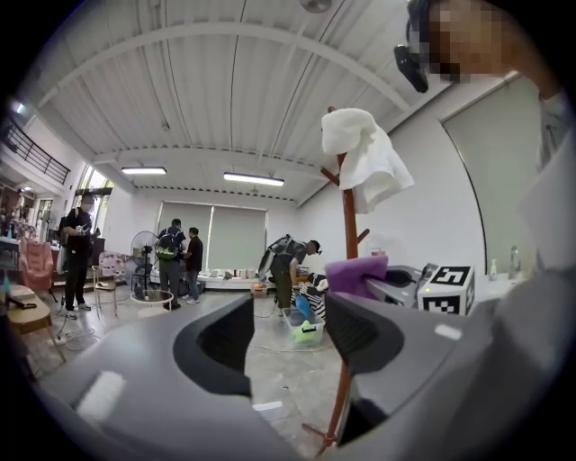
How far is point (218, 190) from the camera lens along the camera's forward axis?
3.695 metres

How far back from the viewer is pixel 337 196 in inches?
107.23

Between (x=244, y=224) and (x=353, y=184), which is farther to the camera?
(x=244, y=224)

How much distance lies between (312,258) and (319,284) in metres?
0.821

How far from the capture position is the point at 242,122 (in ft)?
5.163

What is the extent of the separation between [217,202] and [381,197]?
14.082ft

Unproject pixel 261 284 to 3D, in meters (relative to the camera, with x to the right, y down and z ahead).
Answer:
(-0.736, 1.430, 3.243)

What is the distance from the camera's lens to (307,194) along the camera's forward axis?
3.768 metres

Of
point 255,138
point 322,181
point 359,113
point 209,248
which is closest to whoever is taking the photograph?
point 359,113

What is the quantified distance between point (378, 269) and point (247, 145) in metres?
2.526

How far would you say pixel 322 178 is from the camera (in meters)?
2.748

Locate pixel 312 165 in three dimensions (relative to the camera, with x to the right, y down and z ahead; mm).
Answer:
(457, -1307, 2622)

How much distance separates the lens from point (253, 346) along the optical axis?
123.8 centimetres

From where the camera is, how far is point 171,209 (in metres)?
3.322

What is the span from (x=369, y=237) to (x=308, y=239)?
226.9cm

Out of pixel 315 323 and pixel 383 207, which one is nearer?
pixel 315 323

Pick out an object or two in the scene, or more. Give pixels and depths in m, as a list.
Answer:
- coat rack (348, 235): 0.363 m
- purple cloth (357, 275): 0.255 m
- white garment (364, 158): 0.293 m

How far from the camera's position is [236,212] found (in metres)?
3.977
